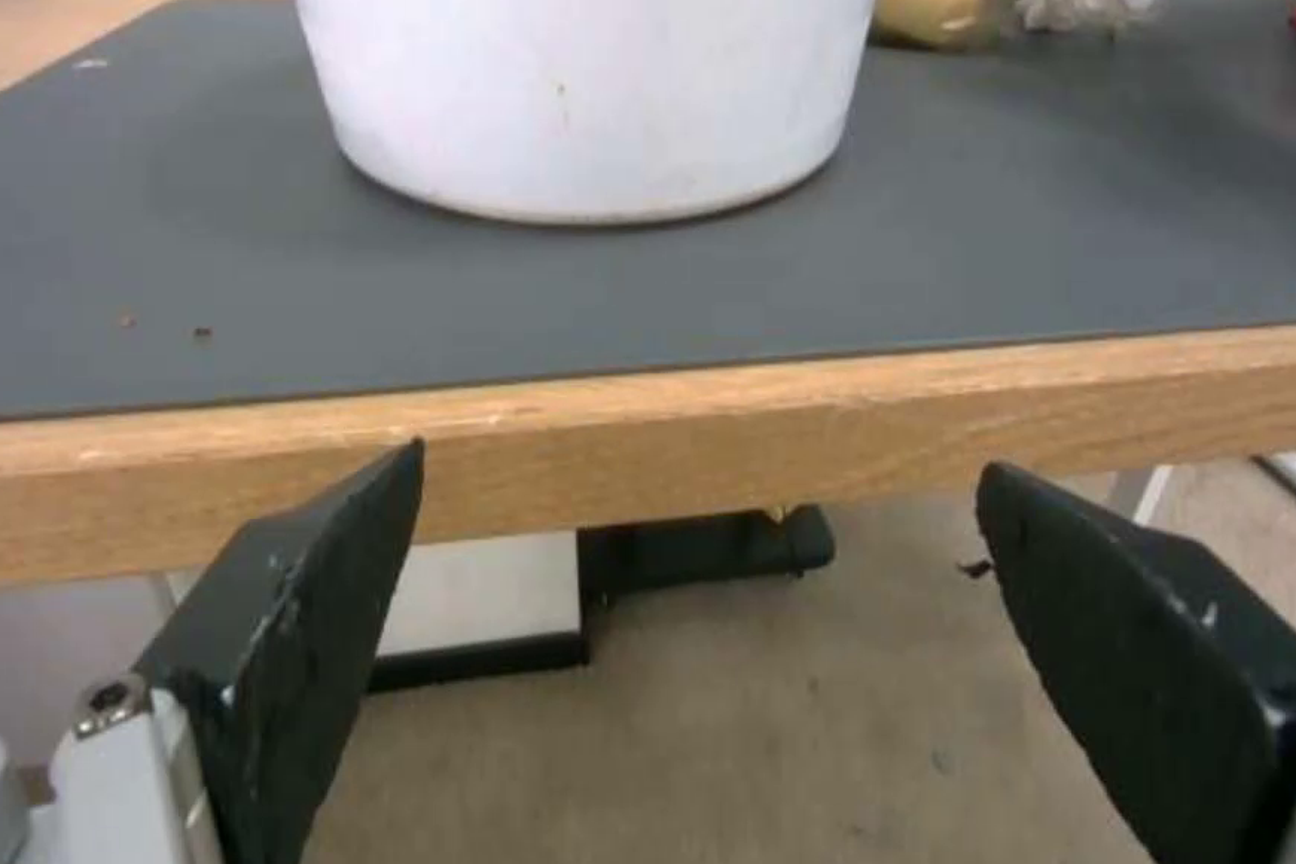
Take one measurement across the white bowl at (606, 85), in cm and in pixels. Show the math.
Actual size ≈ 16.7 cm
Opposite edges: (320, 85), (853, 85)
Size in pixels = 853 − 320 = 533 px
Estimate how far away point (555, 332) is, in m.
0.173
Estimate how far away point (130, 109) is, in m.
0.282
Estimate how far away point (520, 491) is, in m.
0.159
